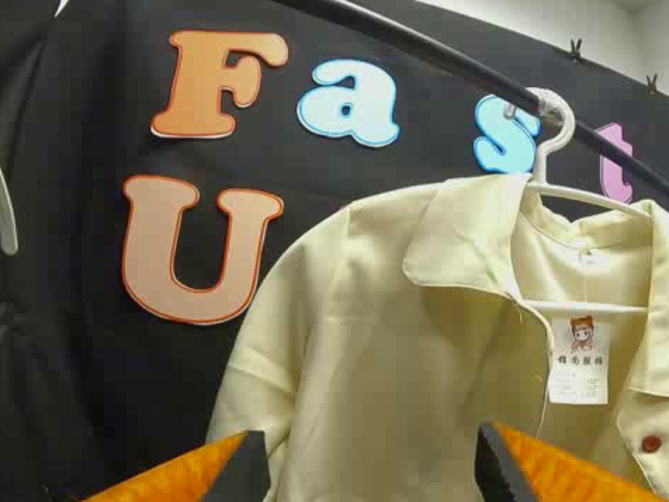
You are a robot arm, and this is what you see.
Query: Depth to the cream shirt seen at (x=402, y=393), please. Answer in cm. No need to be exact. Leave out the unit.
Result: 29
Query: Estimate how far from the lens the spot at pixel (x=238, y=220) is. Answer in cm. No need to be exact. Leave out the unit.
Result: 87
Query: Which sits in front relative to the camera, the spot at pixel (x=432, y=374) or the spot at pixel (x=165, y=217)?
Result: spot at pixel (x=432, y=374)
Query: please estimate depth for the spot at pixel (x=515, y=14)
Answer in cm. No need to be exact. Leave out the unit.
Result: 154
